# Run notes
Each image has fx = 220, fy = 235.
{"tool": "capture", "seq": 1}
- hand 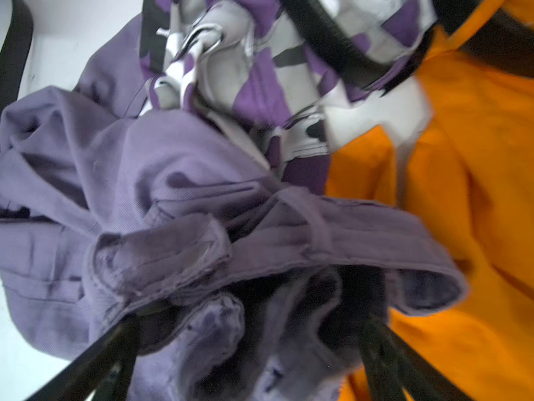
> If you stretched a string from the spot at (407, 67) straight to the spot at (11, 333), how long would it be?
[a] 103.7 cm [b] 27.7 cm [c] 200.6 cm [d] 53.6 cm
d
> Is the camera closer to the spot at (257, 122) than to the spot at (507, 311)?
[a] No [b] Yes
a
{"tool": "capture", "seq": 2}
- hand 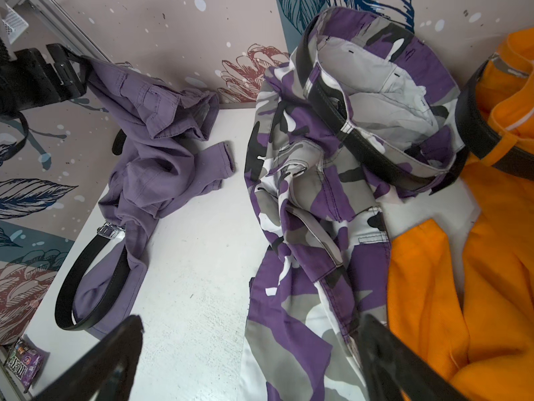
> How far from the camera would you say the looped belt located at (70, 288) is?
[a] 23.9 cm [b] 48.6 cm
b
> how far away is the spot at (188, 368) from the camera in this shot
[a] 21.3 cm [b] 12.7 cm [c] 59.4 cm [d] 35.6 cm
d
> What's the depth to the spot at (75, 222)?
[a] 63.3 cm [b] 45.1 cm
a
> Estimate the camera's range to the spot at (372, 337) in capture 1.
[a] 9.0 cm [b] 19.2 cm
a
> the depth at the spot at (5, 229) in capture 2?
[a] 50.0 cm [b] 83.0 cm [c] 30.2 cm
a
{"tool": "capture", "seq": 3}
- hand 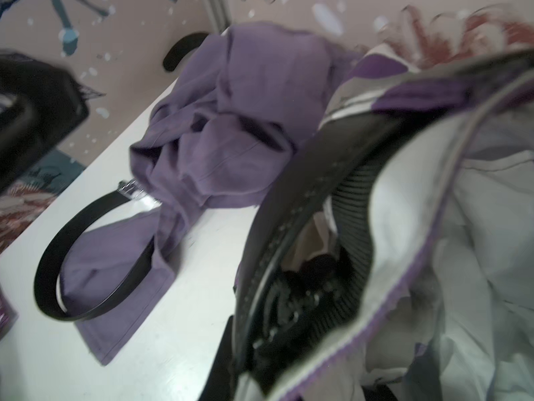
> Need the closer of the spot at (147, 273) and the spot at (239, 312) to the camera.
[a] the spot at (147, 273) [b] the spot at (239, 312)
b
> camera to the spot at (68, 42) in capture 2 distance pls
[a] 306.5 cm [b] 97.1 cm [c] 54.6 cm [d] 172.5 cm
c
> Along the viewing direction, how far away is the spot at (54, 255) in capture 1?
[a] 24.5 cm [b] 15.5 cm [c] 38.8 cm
a
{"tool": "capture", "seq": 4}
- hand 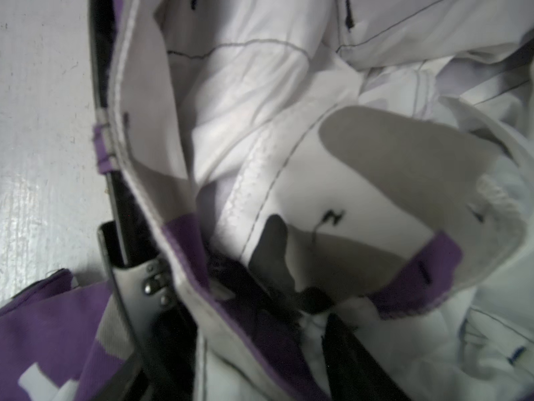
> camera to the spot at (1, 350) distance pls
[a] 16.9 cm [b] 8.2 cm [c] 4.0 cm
b
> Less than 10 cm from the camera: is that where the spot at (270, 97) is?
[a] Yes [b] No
a
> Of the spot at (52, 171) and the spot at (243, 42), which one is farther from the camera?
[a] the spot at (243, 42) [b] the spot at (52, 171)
b
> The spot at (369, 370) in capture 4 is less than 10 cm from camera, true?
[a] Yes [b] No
a
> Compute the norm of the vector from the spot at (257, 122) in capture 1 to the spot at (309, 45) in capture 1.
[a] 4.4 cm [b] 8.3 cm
b
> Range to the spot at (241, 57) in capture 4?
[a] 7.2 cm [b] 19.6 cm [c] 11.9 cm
a
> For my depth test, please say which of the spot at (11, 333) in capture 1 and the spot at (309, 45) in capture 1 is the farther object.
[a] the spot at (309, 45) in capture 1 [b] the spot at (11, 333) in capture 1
b
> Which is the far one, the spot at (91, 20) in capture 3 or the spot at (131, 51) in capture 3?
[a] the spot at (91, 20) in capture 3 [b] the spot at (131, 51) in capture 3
b
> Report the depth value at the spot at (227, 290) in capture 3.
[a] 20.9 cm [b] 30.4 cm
b
